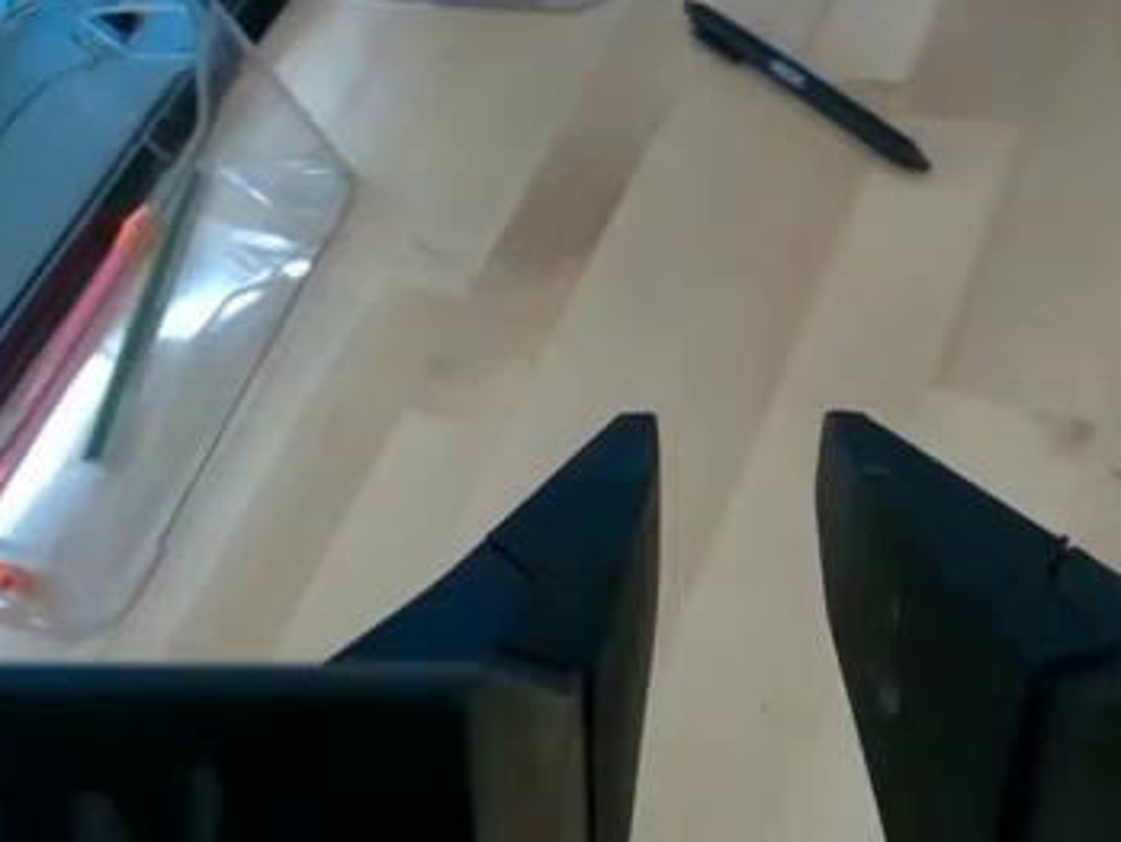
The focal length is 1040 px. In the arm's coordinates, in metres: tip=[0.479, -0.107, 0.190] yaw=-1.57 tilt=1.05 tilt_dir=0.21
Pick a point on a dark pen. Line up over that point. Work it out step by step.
Dark pen: at (721, 33)
Going straight down, the gripper lands at: (960, 834)
Error right in the picture ≈ -0.039 m
Error up in the picture ≈ 0.293 m
Picture right, in the arm's axes = (cos(yaw), sin(yaw)) = (cos(-1.57), sin(-1.57)) = (0.001, -1.000)
Picture up, in the arm's axes = (-sin(yaw), cos(yaw)) = (1.000, 0.001)
Move = error right * picture right + error up * picture up = -0.039 * (0.001, -1.000) + 0.293 * (1.000, 0.001) = (0.293, 0.039) m
Target = tip + move = (0.479, -0.107) + (0.293, 0.039) = (0.772, -0.068) m
Distance to move = sqrt(0.293^2 + 0.039^2) = 0.296 m
Already lined up (within 0.02 m)? 0.296 >= 0.02, so no
